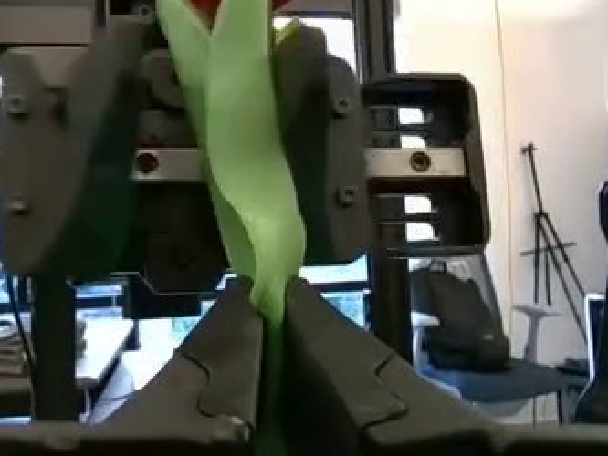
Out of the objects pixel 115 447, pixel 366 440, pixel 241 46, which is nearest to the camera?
pixel 115 447

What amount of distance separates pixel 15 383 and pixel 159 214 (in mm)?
916

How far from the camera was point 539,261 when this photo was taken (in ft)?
11.318

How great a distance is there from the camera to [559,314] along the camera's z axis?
3.470m

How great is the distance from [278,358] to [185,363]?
0.025 metres

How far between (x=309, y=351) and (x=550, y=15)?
12.465 ft

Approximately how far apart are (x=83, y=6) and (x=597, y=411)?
3326 millimetres

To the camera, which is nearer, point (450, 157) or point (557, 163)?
point (450, 157)

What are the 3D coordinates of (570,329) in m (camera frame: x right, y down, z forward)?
(1.426, 0.545, 3.480)

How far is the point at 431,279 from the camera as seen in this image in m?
3.113

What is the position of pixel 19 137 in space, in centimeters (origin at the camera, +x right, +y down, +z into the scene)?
(-6.4, -2.0, 12.4)

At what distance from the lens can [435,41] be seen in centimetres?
328.8

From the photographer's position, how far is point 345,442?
0.067 m

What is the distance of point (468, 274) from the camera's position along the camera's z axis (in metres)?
3.337

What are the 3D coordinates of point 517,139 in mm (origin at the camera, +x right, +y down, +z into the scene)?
(1143, -487, 3398)

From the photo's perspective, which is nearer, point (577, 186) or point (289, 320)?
point (289, 320)

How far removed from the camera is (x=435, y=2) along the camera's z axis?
328.9 cm

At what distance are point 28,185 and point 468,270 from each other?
3362mm

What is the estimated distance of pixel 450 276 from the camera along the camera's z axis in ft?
10.610

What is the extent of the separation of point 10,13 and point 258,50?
11.884ft

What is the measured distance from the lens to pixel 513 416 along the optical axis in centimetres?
295.9

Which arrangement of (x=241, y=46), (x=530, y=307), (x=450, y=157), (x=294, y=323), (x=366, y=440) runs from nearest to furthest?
(x=366, y=440) < (x=294, y=323) < (x=241, y=46) < (x=450, y=157) < (x=530, y=307)

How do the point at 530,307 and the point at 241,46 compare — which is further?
the point at 530,307
